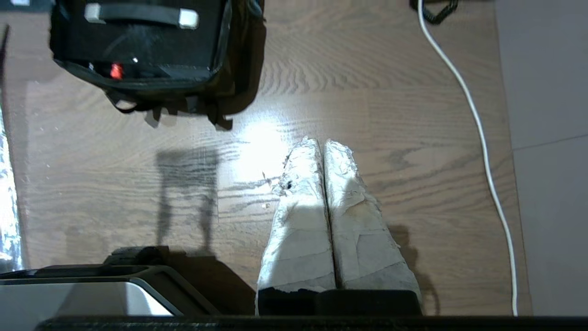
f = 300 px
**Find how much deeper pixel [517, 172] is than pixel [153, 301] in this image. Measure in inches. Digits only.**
8.7

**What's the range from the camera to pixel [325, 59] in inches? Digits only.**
24.8

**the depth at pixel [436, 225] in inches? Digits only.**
23.1

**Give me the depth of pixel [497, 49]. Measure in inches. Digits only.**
23.8

